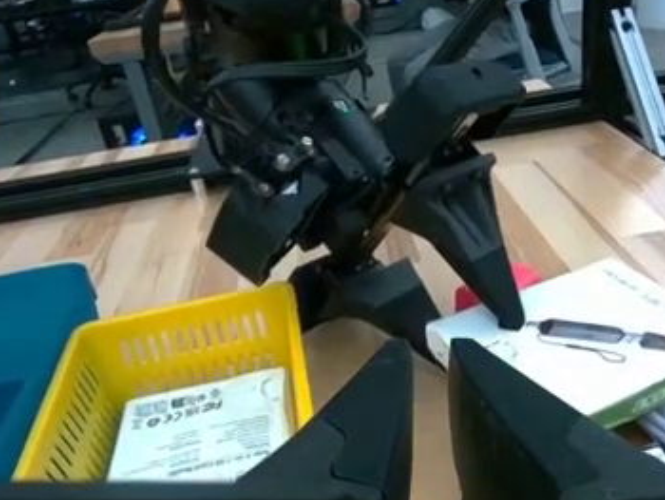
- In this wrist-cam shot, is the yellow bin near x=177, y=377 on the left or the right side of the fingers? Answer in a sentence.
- For alignment with the yellow bin near x=177, y=377, the direction of travel is left.
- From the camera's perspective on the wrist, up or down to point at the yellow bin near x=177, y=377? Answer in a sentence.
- Seen from the hand camera, aiming at the yellow bin near x=177, y=377 calls for a shift down.
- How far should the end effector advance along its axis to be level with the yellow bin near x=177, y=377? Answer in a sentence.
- The yellow bin near x=177, y=377 lies ahead of the gripper tips, along the gripper axis, by 0.181 m.
